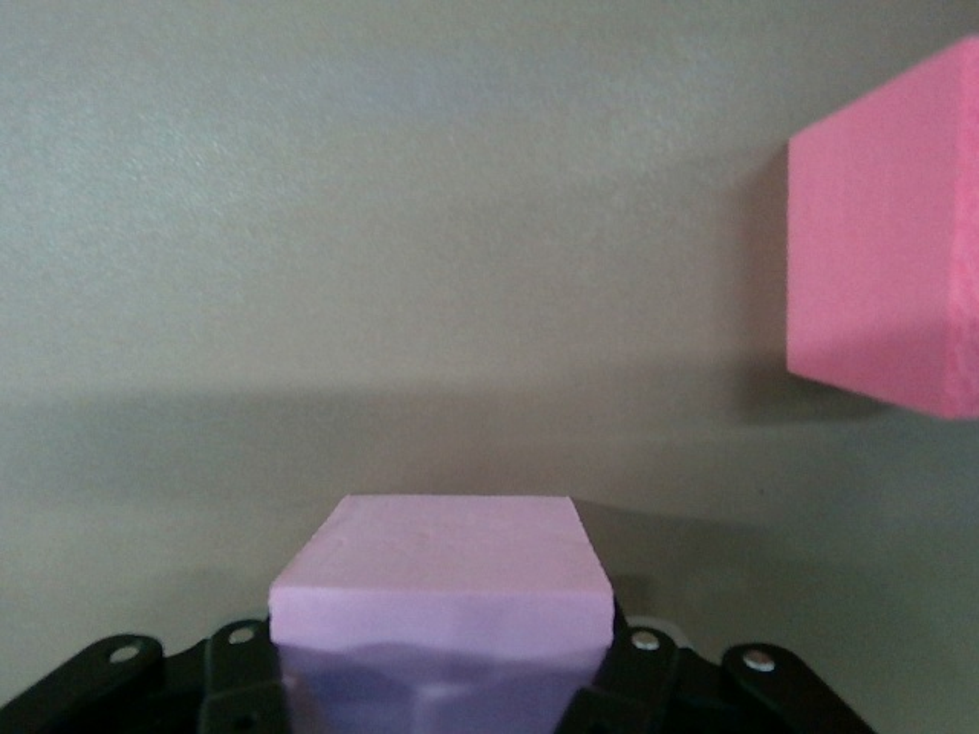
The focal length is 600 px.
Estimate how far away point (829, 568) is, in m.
0.159
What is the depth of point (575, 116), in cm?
14.5
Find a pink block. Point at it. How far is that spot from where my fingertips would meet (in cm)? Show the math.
Where the fingertips would meet: pixel (457, 597), depth ≈ 16.4 cm
Pink block: pixel (881, 172), depth ≈ 10.6 cm
Forward = object depth - fingertip depth = 10.6 - 16.4 = -5.8 cm
Right of the fingertips ≈ 8.0 cm
Down from the fingertips ≈ -9.9 cm
Total distance = sqrt(forward^2 + right^2 + down^2) = sqrt((-5.8)^2 + 8.0^2 + (-9.9)^2) = 14.0 cm
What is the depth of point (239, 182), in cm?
15.0
